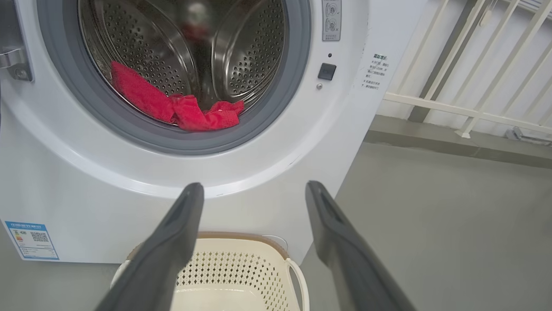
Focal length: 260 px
1. i need the depth for point x=307, y=300
[A] 79.5cm [B] 41.0cm [C] 154.3cm
[B]
2. What is the depth separation between point x=162, y=107 and point x=523, y=40, the farther of the two?
[A] 146.3cm [B] 86.6cm
[B]
3. Find the distance between point x=522, y=296 and the camera.
[A] 120.4cm [B] 71.5cm [C] 42.5cm
[B]
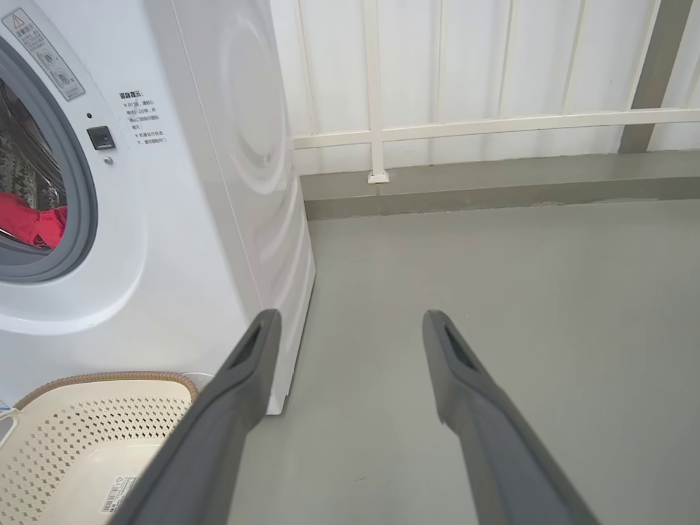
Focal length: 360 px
4. i need the depth for point x=181, y=438
[A] 5.9cm [B] 2.8cm
[A]
5. What is the depth separation between point x=105, y=411 and point x=514, y=207, the farther of the two?
[A] 51.8cm [B] 35.1cm [C] 16.1cm [D] 23.8cm
[A]
6. Find the distance between the white railing near x=494, y=124 and the camera.
[A] 104.6cm [B] 52.8cm
[A]
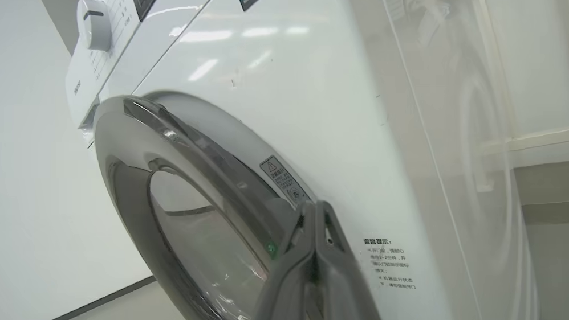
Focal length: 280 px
7. i need the depth for point x=504, y=40
[A] 113.5cm [B] 70.9cm [C] 181.5cm
[B]
8. Find the distance between point x=509, y=85 and the camera.
[A] 149.9cm [B] 74.0cm
[B]
